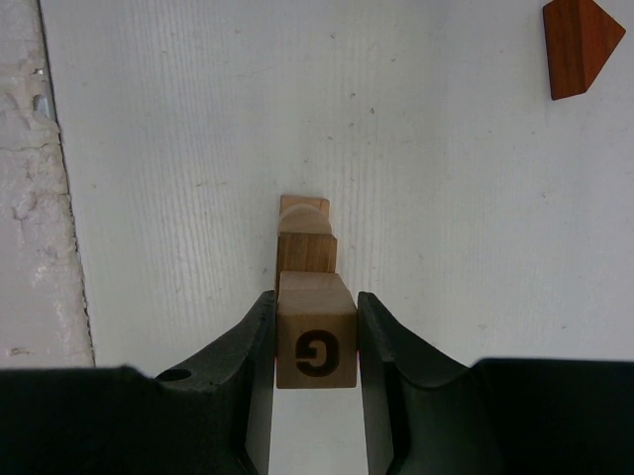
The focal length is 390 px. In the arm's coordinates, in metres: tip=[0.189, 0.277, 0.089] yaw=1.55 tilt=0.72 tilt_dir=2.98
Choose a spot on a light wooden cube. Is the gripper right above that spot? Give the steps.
Light wooden cube: at (315, 304)
Where the gripper would land: (321, 290)
Offset right in the image ≈ -0.003 m
Offset up in the image ≈ -0.004 m
Image right, in the arm's axes = (cos(yaw), sin(yaw)) = (cos(1.55), sin(1.55)) = (0.021, 1.000)
Image up, in the arm's axes = (-sin(yaw), cos(yaw)) = (-1.000, 0.021)
Move = offset right × image right + offset up × image up = -0.003 × (0.021, 1.000) + (-0.004) × (-1.000, 0.021) = (0.004, -0.003) m
Target = tip + move = (0.189, 0.277) + (0.004, -0.003) = (0.193, 0.274) m
Distance to move = √(0.004² + (-0.003)²) = 0.005 m
Lined up (within 0.02 m)? 0.005 < 0.02, so yes
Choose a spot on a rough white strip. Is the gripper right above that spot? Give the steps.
Rough white strip: at (45, 332)
Where the gripper would land: (321, 290)
Offset right in the image ≈ -0.160 m
Offset up in the image ≈ -0.050 m
Image right, in the arm's axes = (cos(yaw), sin(yaw)) = (cos(1.55), sin(1.55)) = (0.021, 1.000)
Image up, in the arm's axes = (-sin(yaw), cos(yaw)) = (-1.000, 0.021)
Move = offset right × image right + offset up × image up = -0.160 × (0.021, 1.000) + (-0.050) × (-1.000, 0.021) = (0.047, -0.161) m
Target = tip + move = (0.189, 0.277) + (0.047, -0.161) = (0.236, 0.116) m
Distance to move = √(0.047² + (-0.161)²) = 0.168 m
Lined up (within 0.02 m)? 0.168 ≥ 0.02, so no
